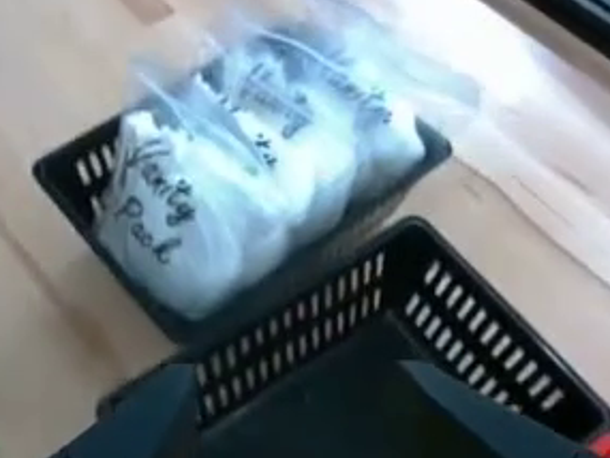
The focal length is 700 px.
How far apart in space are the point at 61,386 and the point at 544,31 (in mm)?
356

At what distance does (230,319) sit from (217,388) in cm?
3.2

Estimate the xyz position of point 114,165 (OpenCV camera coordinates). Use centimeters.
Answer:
(-8.4, -2.8, 30.5)

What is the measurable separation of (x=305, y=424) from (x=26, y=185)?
193 mm

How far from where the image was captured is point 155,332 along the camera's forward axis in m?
0.318

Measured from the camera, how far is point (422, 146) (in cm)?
31.8

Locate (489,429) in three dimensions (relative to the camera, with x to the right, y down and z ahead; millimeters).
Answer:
(21, 24, 82)

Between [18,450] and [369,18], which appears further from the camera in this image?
[369,18]

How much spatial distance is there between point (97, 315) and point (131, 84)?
0.152m

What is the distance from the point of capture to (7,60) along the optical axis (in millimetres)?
412

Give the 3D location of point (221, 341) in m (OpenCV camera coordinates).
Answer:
(-0.032, 0.043, 0.261)

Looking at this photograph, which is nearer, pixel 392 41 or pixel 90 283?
pixel 90 283

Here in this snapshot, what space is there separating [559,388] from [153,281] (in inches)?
6.56

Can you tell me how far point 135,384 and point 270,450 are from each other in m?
0.072

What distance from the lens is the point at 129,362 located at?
30.8 cm

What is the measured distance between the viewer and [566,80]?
43.1cm

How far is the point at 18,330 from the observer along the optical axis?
0.312 metres

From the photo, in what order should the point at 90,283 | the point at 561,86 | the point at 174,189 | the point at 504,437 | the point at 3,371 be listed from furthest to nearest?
the point at 561,86, the point at 90,283, the point at 3,371, the point at 174,189, the point at 504,437

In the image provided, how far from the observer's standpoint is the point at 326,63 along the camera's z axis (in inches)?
12.72

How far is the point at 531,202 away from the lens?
1.240 feet

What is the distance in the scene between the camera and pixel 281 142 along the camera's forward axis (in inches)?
11.94

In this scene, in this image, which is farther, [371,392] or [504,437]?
[371,392]

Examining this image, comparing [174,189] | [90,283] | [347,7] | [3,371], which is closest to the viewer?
[174,189]
